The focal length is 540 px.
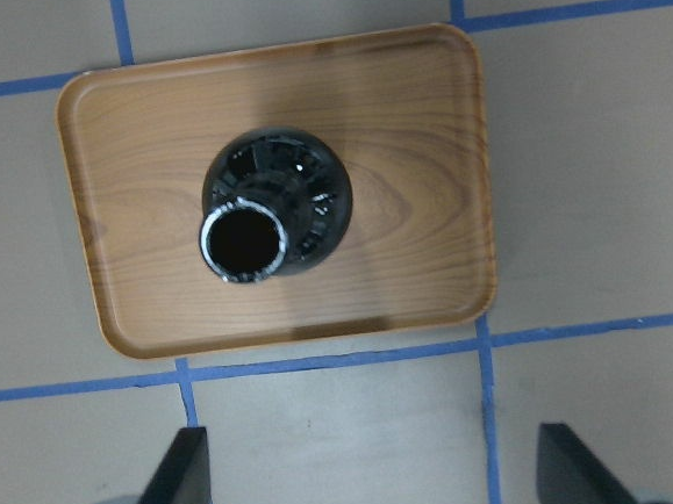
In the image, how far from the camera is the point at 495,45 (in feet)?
1.276

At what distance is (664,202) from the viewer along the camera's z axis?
0.412m

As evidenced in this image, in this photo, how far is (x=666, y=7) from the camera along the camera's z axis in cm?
38.4

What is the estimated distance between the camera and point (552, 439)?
139 millimetres

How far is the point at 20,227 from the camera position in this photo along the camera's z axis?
416 millimetres

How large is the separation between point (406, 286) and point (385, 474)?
0.165 metres

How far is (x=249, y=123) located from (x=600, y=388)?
1.150ft

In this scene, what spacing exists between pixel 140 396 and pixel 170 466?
1.146 feet

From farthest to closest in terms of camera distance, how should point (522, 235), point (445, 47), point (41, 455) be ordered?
point (41, 455), point (522, 235), point (445, 47)

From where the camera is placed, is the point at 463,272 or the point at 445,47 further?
the point at 463,272

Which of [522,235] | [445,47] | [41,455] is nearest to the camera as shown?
[445,47]

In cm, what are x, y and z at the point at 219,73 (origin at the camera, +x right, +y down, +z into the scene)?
(-8.6, -13.1, 39.1)

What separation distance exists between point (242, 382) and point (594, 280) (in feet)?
0.958

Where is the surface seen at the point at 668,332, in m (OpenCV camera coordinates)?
(0.265, 0.064, 0.432)

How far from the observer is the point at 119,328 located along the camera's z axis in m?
0.430

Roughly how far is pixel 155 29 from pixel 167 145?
84 millimetres

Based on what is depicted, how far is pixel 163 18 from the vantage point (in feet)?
1.263

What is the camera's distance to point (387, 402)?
444 millimetres

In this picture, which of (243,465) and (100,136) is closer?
(100,136)

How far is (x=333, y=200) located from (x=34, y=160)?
28.1 cm

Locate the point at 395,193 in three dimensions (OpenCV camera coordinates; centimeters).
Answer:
(4.5, -4.5, 40.7)

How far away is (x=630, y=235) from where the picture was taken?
0.417 metres

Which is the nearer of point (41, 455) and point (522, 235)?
point (522, 235)
